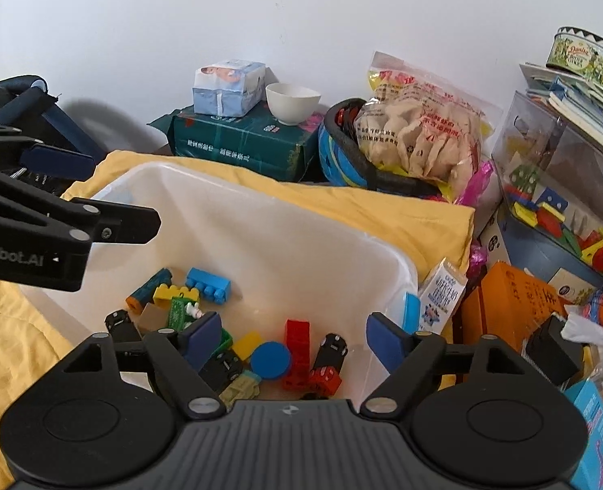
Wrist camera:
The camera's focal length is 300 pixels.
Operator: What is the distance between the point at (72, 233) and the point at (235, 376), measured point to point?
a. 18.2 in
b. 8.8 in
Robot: b
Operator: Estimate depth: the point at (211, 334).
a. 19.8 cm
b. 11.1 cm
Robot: b
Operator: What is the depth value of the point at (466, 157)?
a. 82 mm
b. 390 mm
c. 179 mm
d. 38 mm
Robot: b
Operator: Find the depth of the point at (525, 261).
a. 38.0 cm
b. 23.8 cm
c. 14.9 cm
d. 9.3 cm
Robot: a
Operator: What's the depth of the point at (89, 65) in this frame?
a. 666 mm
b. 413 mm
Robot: a
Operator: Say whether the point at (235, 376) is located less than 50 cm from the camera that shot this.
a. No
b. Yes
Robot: b
